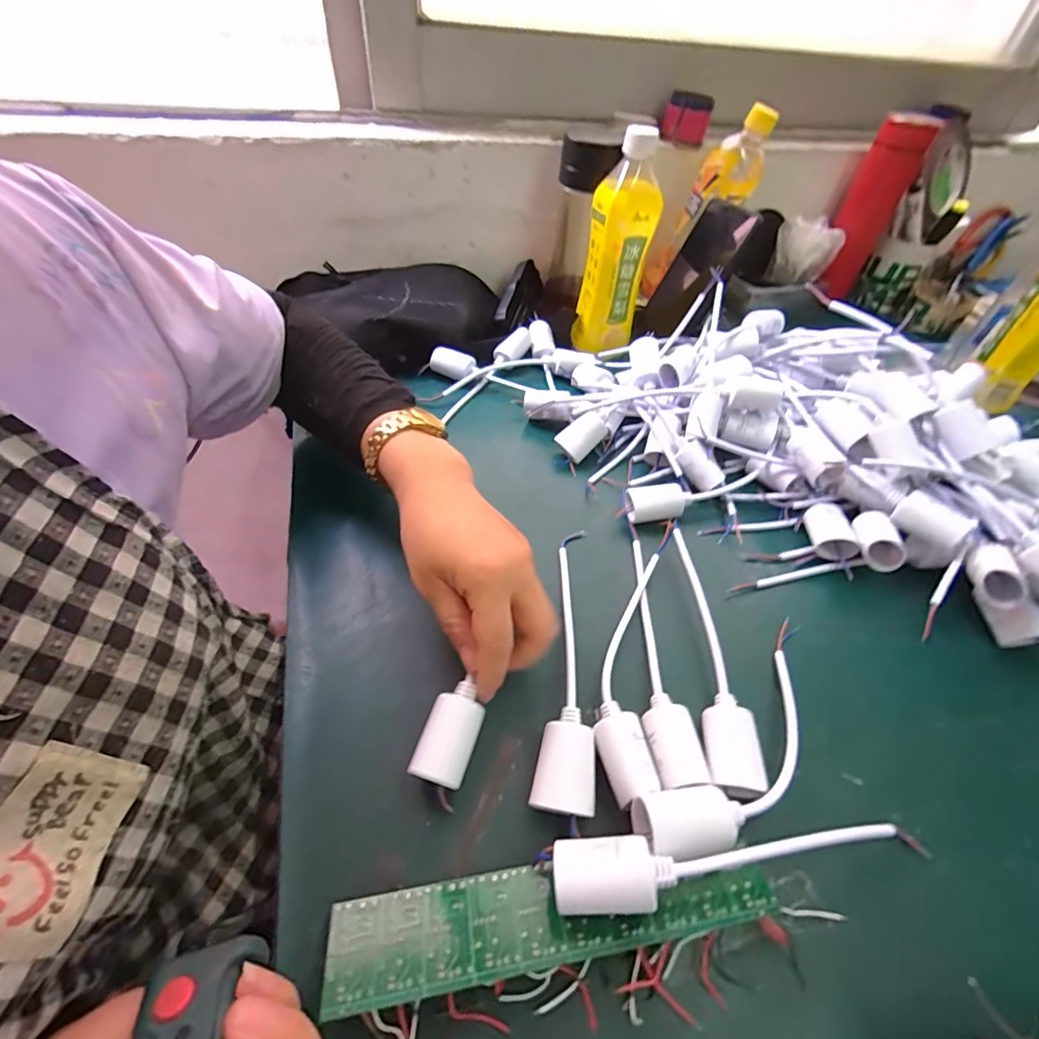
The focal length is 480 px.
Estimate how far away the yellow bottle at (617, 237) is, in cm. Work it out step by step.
Edges: (647, 124), (590, 352)
Real span ≈ 24.9 cm
Span in pixels = √((647 - 590)² + (352 - 124)²) = 235 px
Distance = focal length · real span / span in pixels = 480 · 24.9 / 235 = 50.9 cm
